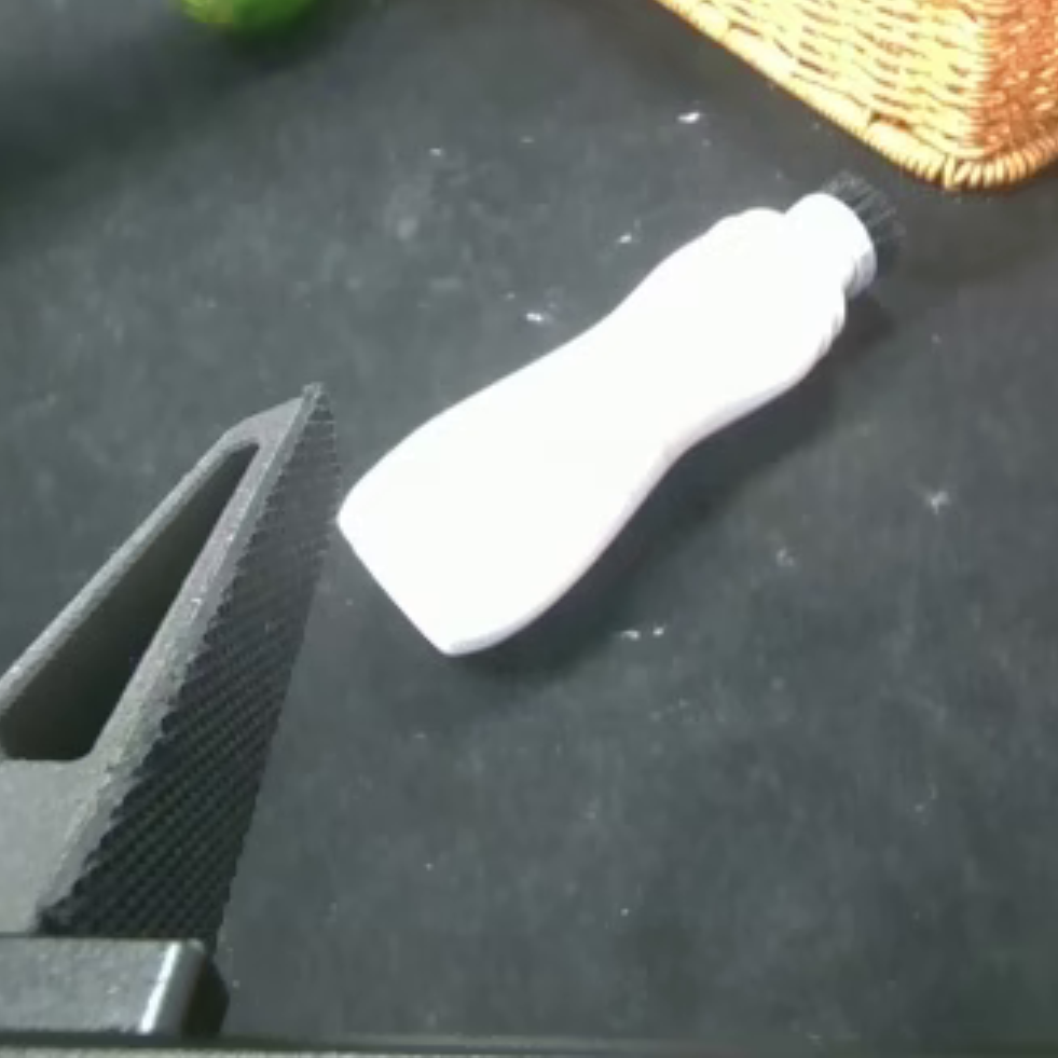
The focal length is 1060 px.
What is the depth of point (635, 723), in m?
0.217
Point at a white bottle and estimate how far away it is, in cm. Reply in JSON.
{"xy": [499, 496], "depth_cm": 21.9}
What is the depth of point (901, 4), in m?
0.274
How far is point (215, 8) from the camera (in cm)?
36.1
